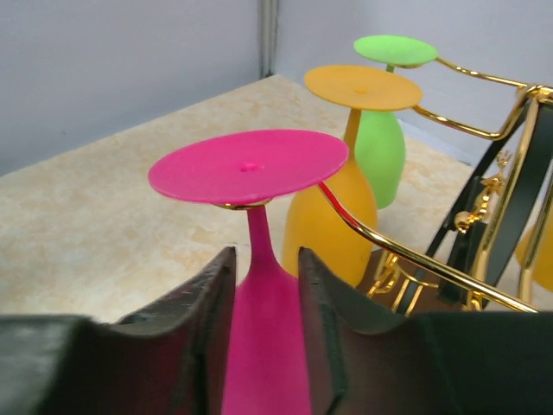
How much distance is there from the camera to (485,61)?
0.554 m

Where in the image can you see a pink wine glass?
(259, 345)

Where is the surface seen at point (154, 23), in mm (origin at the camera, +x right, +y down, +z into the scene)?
(-240, -366, 657)

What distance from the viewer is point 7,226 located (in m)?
0.475

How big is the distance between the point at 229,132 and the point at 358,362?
2.116 ft

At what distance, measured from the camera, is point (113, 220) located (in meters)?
0.491

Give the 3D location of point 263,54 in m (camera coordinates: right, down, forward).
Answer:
(-0.035, -0.403, 0.874)

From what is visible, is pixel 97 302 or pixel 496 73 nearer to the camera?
pixel 97 302

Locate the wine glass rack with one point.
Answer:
(406, 258)

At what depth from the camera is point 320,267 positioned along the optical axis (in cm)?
11.8

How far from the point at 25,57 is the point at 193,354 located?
676 millimetres

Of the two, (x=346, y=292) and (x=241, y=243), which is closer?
(x=346, y=292)

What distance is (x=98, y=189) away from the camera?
53.5 cm

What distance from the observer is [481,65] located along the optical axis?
0.559 m

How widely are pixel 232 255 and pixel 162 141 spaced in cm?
55.6

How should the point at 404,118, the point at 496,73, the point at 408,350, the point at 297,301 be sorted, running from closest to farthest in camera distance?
the point at 408,350 < the point at 297,301 < the point at 496,73 < the point at 404,118

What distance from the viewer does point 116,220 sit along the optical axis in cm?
49.1

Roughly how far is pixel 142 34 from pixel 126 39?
3.3cm

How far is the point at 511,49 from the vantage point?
0.521m
